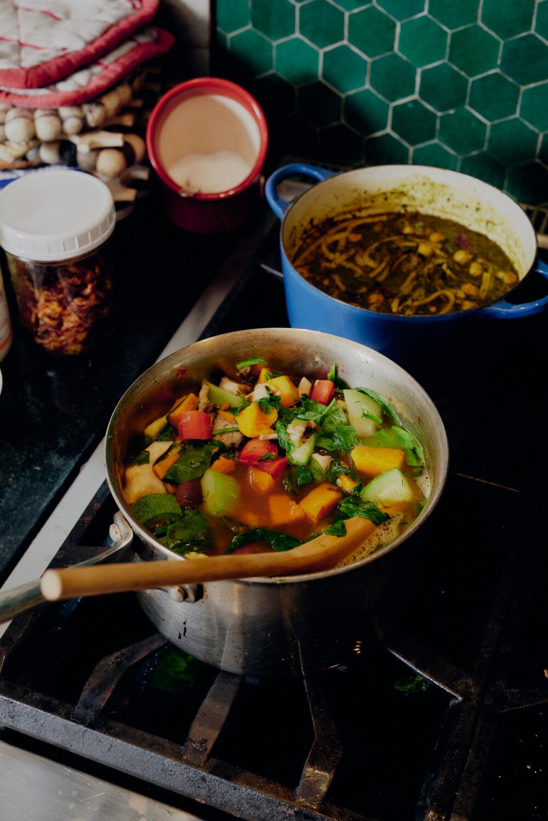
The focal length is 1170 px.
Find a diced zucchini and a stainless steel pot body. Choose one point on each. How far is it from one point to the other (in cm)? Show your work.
Diced zucchini: at (388, 489), depth ≈ 78.5 cm
Stainless steel pot body: at (290, 602), depth ≈ 68.8 cm
Offset in the image plane ≈ 9.0 cm
Depth offset = 78.5 - 68.8 = 9.7 cm
Total distance = √(offset in the image plane² + depth offset²) = √(9.0² + 9.7²) = 13.2 cm
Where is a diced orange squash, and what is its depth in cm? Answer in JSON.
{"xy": [377, 459], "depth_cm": 81.1}
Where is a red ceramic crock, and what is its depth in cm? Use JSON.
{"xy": [209, 203], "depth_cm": 109.5}
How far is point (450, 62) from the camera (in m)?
1.059
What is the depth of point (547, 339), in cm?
101.7
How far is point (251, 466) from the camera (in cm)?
81.8
